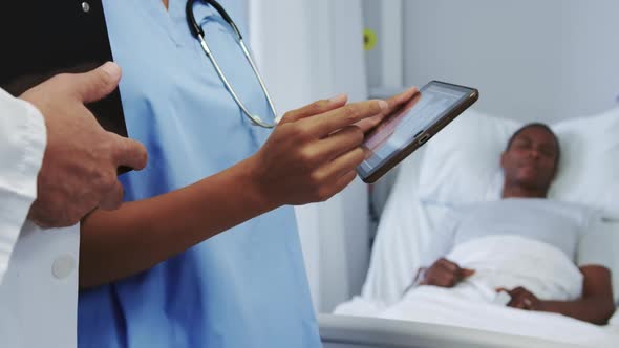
Estimate how far from the lens the digital tablet at x=412, y=126 is.
42.6 inches.
Say whether point x=177, y=160 sits closer to the lens than point x=29, y=182 does.
Nope.
Distance of point x=207, y=216 from the lens?
39.2 inches.
If I'm looking through this camera, how far away is point x=86, y=267?
39.1 inches.
